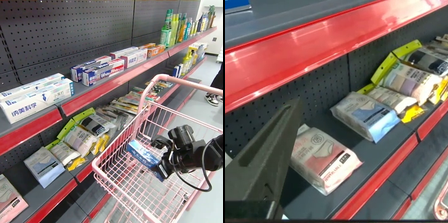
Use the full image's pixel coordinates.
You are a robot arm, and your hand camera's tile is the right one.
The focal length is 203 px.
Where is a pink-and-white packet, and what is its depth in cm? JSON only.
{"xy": [323, 159], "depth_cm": 51.2}
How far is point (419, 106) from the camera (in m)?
0.70
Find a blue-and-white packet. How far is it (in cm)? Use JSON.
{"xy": [368, 114], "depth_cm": 62.1}
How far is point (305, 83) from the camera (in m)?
0.63
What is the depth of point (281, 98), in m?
0.59
